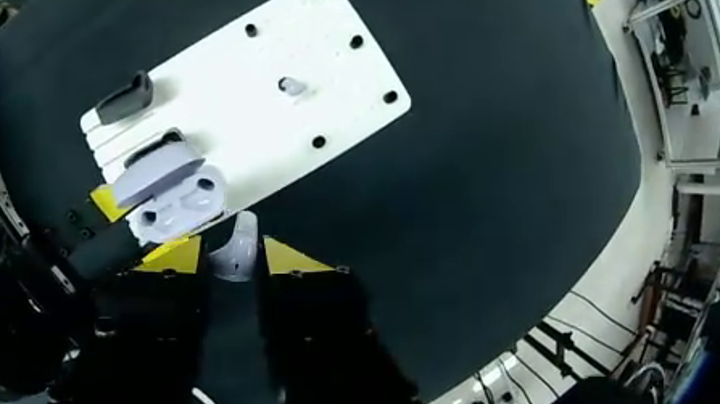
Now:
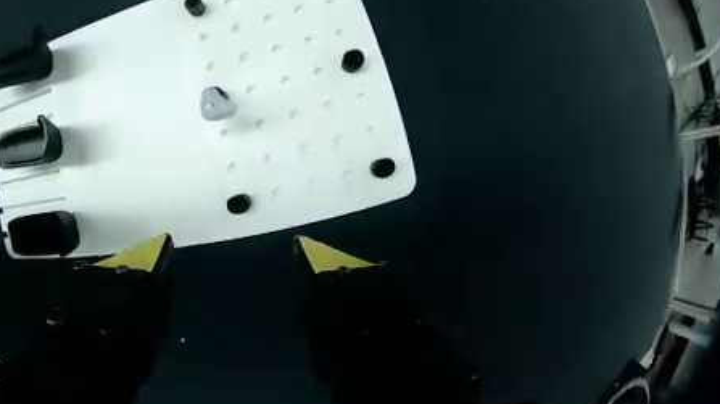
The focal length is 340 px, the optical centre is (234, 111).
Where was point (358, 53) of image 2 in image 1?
[359, 37]
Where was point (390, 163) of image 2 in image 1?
[394, 93]
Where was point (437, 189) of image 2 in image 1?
[423, 102]
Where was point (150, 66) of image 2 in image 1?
[231, 76]
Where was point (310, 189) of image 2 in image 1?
[355, 121]
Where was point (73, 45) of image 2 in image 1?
[161, 77]
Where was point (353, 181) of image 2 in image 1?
[377, 110]
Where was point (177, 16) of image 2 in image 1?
[241, 39]
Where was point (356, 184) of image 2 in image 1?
[379, 111]
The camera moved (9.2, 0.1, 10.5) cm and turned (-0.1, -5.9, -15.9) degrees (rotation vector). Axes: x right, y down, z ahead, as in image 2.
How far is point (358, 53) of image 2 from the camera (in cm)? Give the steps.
Match in image 1: (359, 37)
Lens distortion: too large to triangulate
Depth by eye ≈ 17.5 cm
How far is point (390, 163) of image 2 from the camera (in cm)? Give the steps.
Match in image 1: (394, 93)
Lens distortion: too large to triangulate
Depth by eye ≈ 16.7 cm
